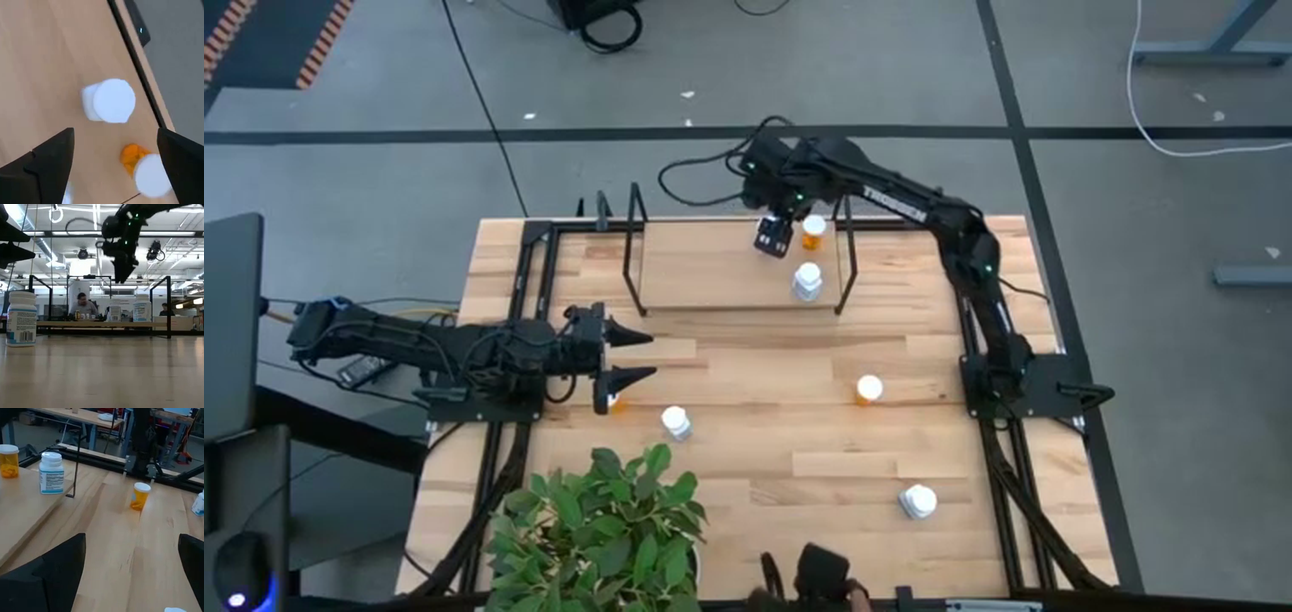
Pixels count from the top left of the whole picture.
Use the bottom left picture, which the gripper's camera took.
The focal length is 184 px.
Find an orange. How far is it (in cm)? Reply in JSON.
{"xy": [6, 459], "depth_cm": 40.2}
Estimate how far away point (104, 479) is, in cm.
63.6
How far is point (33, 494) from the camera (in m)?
0.391
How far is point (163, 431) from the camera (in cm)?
266.6
